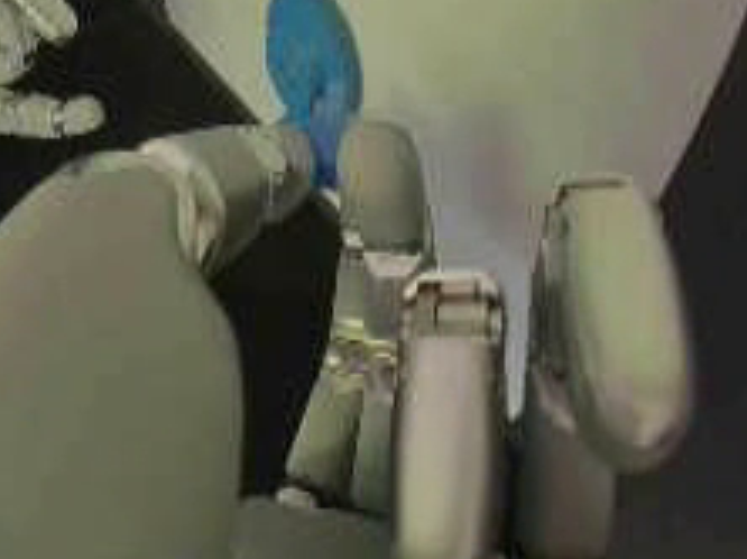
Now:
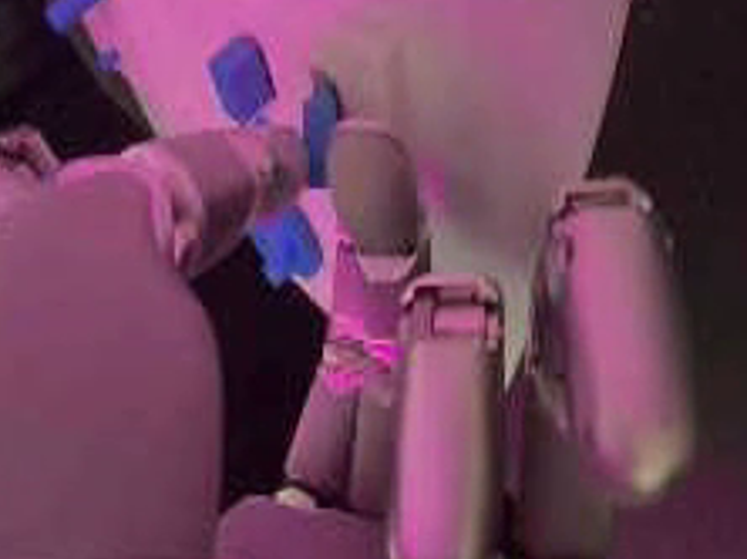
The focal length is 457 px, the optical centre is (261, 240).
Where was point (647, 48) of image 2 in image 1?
moved
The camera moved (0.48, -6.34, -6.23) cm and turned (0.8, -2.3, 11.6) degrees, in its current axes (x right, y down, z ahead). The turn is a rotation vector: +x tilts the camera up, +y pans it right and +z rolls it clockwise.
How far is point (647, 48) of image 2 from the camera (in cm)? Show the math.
Same point in image 1: it moved, so can't triangulate
Depth by eye ≈ 6.9 cm
